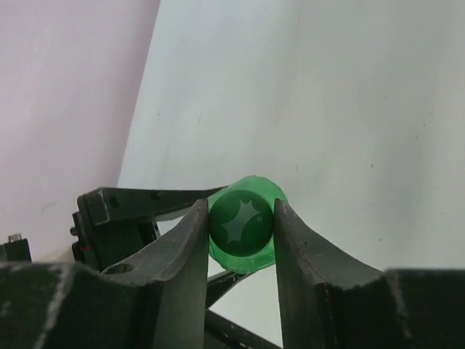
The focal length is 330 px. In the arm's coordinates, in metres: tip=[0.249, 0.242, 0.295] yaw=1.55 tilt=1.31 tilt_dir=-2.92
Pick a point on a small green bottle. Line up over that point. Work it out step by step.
Small green bottle: pixel (240, 209)
Spot straight below the gripper: (242, 208)
Error right in the image: about 0.007 m
Error up in the image: about -0.003 m
Image right, in the arm's axes = (cos(yaw), sin(yaw)) = (cos(1.55), sin(1.55)) = (0.021, 1.000)
Image up, in the arm's axes = (-sin(yaw), cos(yaw)) = (-1.000, 0.021)
Move = error right * image right + error up * image up = 0.007 * (0.021, 1.000) + (-0.003) * (-1.000, 0.021) = (0.003, 0.007) m
Goal = tip + move = (0.249, 0.242) + (0.003, 0.007) = (0.252, 0.249) m
Distance to move = sqrt(0.003^2 + 0.007^2) = 0.008 m
Already lined up (within 0.02 m)? 0.008 < 0.02, so yes
